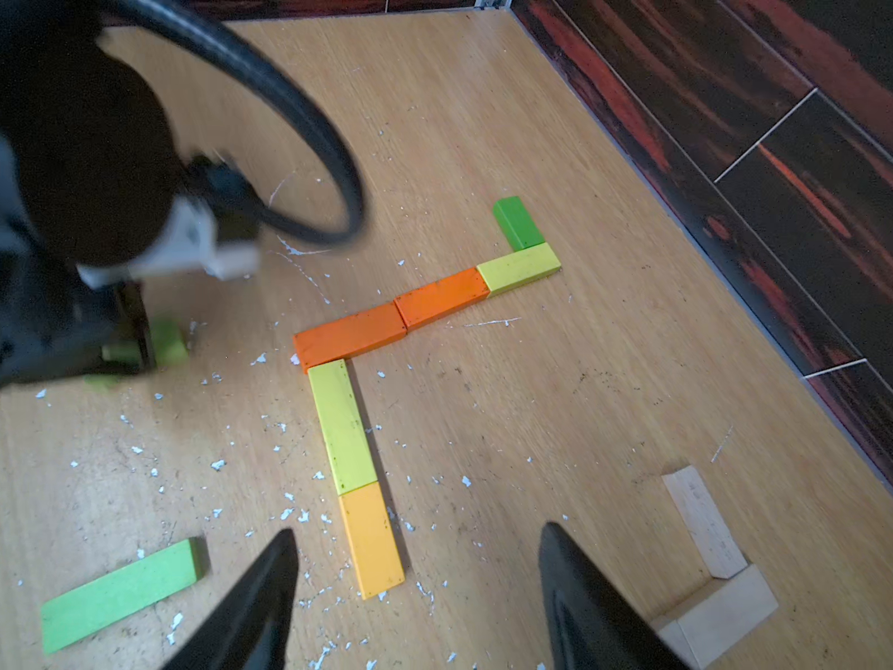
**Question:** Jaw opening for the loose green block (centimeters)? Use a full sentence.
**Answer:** The span of the loose green block from edge to edge is 2.5 centimeters.

